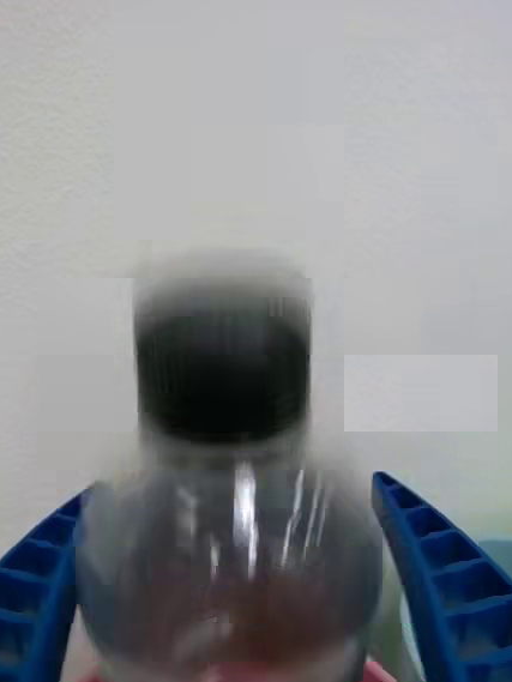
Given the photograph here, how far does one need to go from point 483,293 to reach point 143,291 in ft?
0.631

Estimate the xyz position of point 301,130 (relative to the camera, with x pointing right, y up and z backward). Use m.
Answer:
(0.021, 0.098, -0.221)

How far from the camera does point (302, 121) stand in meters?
0.221

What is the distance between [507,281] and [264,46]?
0.185m

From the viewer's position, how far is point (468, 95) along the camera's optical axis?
0.239 metres

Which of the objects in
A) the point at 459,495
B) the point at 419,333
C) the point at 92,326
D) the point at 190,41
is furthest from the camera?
the point at 459,495

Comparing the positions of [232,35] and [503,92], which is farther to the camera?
[503,92]

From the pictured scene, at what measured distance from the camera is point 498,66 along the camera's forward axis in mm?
239

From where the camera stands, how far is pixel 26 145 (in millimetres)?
212

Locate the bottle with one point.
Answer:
[230,499]

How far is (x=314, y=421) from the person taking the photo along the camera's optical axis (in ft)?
0.885

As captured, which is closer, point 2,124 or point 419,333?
point 2,124

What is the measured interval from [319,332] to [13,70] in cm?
18.6

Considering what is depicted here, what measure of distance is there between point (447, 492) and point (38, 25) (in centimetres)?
34.6

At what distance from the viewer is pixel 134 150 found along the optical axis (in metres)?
0.214

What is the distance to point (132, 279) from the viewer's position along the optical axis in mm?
229

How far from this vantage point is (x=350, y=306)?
253 millimetres

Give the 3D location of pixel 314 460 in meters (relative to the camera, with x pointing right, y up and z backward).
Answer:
(0.035, -0.072, -0.279)
